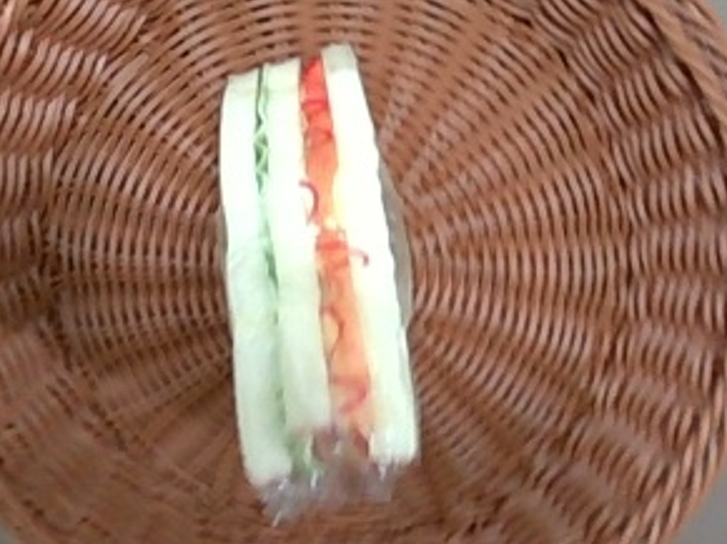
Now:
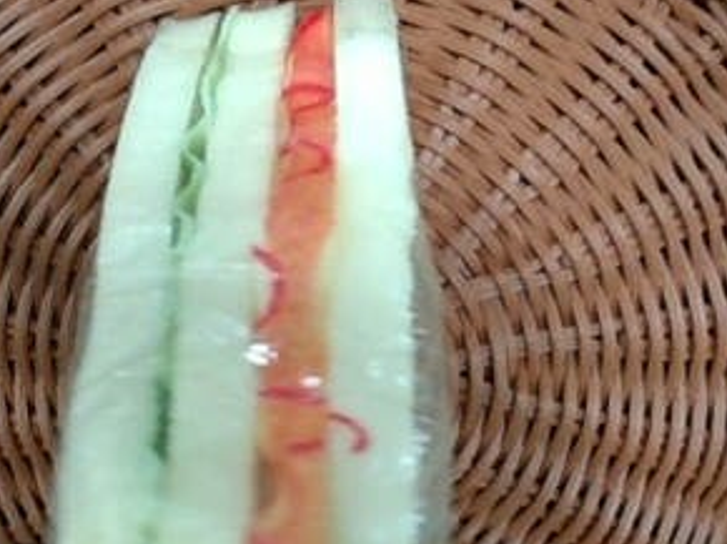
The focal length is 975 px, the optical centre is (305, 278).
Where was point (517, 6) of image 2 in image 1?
[423, 41]
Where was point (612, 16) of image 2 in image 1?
[478, 38]
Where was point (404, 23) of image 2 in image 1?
[361, 60]
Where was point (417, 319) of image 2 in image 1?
[380, 204]
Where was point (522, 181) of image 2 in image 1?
[439, 138]
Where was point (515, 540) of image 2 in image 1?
[468, 348]
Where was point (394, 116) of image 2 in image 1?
[362, 112]
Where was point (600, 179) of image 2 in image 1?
[483, 130]
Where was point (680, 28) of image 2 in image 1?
[518, 41]
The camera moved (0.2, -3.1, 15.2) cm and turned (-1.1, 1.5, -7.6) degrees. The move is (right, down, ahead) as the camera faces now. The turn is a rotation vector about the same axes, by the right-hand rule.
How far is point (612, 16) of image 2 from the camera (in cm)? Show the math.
In image 1: (478, 38)
Lens distortion: small
With the camera's turn undone = (478, 38) rotated by (1.1, -1.5, 7.6) degrees = (484, 43)
Disparity in x = 484 - 612 = -128 px
Pixels from centre = 484 - 305 = 179 px
Depth = (focal length * move right - pixels from centre * move ahead) / disparity = (975 * 0.2 - 179 * 15.2) / (-128) = (195 - 2720.8) / (-128) = -2525.8 / (-128) = 19.7 cm
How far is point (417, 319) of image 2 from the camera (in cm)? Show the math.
In image 1: (380, 204)
Lens distortion: small
With the camera's turn undone = (380, 204) rotated by (1.1, -1.5, 7.6) degrees = (365, 194)
Disparity in y = 194 - 319 = -125 px
Pixels from centre = 194 - 278 = -84 px
Depth = (focal length * move down - pixels from centre * move ahead) / disparity = (975 * (-3.1) - (-84) * 15.2) / (-125) = (-3022.5 - (-1276.8)) / (-125) = -1745.7 / (-125) = 14.0 cm
